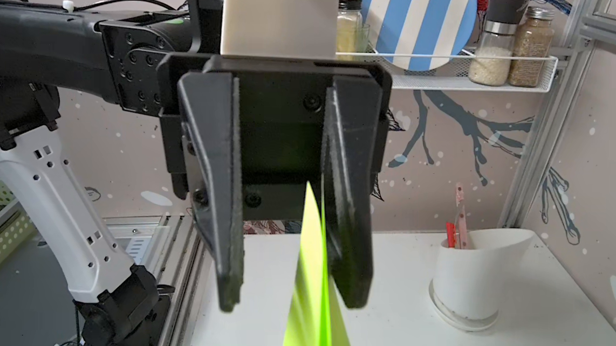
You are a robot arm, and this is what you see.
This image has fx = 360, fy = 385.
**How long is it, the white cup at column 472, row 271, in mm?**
It comes to about 164 mm.

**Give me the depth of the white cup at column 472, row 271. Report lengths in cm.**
I'd say 53.8 cm.

